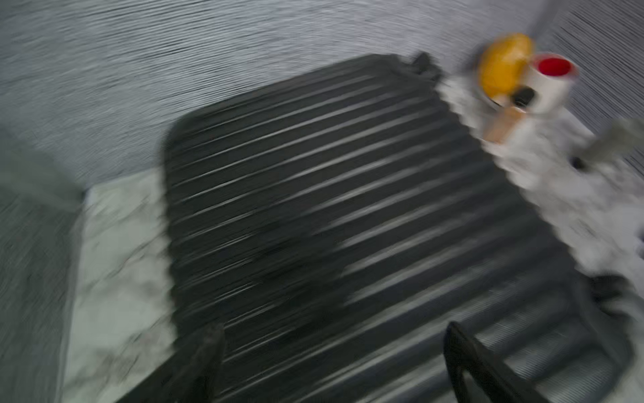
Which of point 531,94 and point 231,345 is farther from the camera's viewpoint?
point 531,94

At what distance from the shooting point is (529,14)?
1.812ft

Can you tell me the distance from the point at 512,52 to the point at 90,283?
892 millimetres

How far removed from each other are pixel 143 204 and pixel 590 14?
1.008m

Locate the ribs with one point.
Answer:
(313, 174)

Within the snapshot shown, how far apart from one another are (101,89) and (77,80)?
0.027 meters

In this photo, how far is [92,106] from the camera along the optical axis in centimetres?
39.5

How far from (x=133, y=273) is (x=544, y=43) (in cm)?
102.3

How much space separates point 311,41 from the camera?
44.2cm

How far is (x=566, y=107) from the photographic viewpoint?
0.549 metres

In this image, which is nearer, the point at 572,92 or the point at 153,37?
the point at 153,37

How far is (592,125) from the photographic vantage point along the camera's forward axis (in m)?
0.510

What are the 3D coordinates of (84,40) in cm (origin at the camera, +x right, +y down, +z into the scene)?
(-36.0, -22.7, 33.2)

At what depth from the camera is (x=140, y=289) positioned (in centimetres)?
38.5

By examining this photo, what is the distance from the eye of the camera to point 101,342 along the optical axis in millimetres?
355

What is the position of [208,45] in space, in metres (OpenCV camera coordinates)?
(-0.207, -0.259, 0.392)

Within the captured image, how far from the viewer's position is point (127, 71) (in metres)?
0.378

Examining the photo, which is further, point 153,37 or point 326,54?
point 326,54
